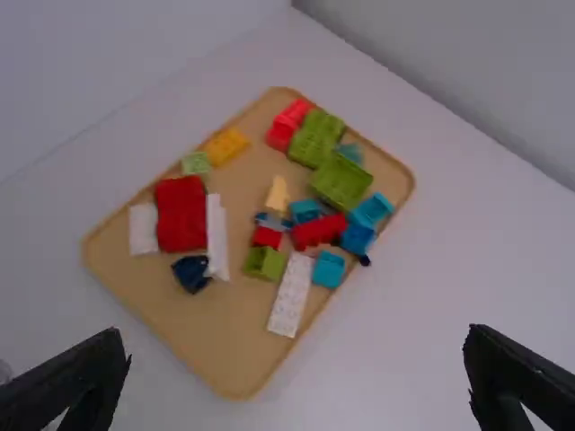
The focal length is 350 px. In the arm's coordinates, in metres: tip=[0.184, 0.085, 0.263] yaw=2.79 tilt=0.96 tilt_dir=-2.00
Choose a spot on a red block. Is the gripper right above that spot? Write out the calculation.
Red block: at (264, 237)
Where the gripper would land: (263, 393)
Gap right in the image ≈ -0.006 m
Gap up in the image ≈ 0.163 m
Image right, in the arm's axes = (cos(yaw), sin(yaw)) = (cos(2.79), sin(2.79)) = (-0.939, 0.344)
Image up, in the arm's axes = (-sin(yaw), cos(yaw)) = (-0.344, -0.939)
Move = gap right * image right + gap up * image up = -0.006 * (-0.939, 0.344) + 0.163 * (-0.344, -0.939) = (-0.050, -0.155) m
Goal = tip + move = (0.184, 0.085) + (-0.050, -0.155) = (0.134, -0.070) m
Distance to move = sqrt((-0.050)^2 + (-0.155)^2) = 0.163 m
Lined up (within 0.02 m)? 0.163 >= 0.02, so no
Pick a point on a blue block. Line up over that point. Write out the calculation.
Blue block: at (330, 265)
Where the gripper would land: (263, 393)
Gap right in the image ≈ 0.071 m
Gap up in the image ≈ 0.132 m
Image right, in the arm's axes = (cos(yaw), sin(yaw)) = (cos(2.79), sin(2.79)) = (-0.939, 0.344)
Image up, in the arm's axes = (-sin(yaw), cos(yaw)) = (-0.344, -0.939)
Move = gap right * image right + gap up * image up = 0.071 * (-0.939, 0.344) + 0.132 * (-0.344, -0.939) = (-0.112, -0.100) m
Goal = tip + move = (0.184, 0.085) + (-0.112, -0.100) = (0.072, -0.015) m
Distance to move = sqrt((-0.112)^2 + (-0.100)^2) = 0.150 m
Lined up already (within 0.02 m)? 0.150 >= 0.02, so no
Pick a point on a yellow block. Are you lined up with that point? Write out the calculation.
Yellow block: at (230, 143)
Where the gripper would land: (263, 393)
Gap right in the image ≈ -0.058 m
Gap up in the image ≈ 0.305 m
Image right, in the arm's axes = (cos(yaw), sin(yaw)) = (cos(2.79), sin(2.79)) = (-0.939, 0.344)
Image up, in the arm's axes = (-sin(yaw), cos(yaw)) = (-0.344, -0.939)
Move = gap right * image right + gap up * image up = -0.058 * (-0.939, 0.344) + 0.305 * (-0.344, -0.939) = (-0.050, -0.306) m
Goal = tip + move = (0.184, 0.085) + (-0.050, -0.306) = (0.134, -0.221) m
Distance to move = sqrt((-0.050)^2 + (-0.306)^2) = 0.310 m
Lined up (within 0.02 m)? 0.310 >= 0.02, so no
